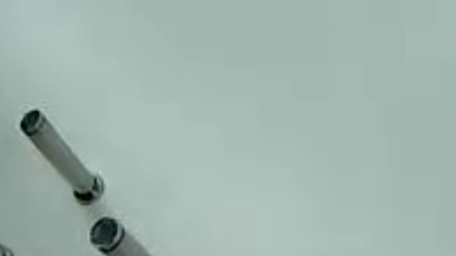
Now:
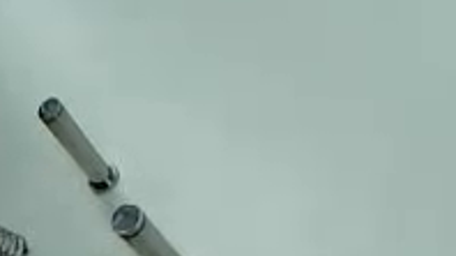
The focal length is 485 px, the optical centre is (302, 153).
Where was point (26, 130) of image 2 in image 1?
[14, 140]
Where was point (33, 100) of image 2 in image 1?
[20, 110]
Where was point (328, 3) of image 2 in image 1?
[313, 9]
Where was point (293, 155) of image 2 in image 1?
[277, 164]
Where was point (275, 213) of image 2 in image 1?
[258, 223]
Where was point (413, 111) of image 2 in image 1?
[398, 118]
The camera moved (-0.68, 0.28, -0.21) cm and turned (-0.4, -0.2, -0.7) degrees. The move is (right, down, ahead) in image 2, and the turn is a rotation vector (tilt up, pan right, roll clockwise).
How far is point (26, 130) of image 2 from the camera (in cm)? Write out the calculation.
In image 1: (14, 140)
Lens distortion: too large to triangulate
Depth ~ 26.4 cm
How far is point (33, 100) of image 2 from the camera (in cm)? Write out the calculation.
In image 1: (20, 110)
Lens distortion: too large to triangulate
Depth ~ 27.8 cm
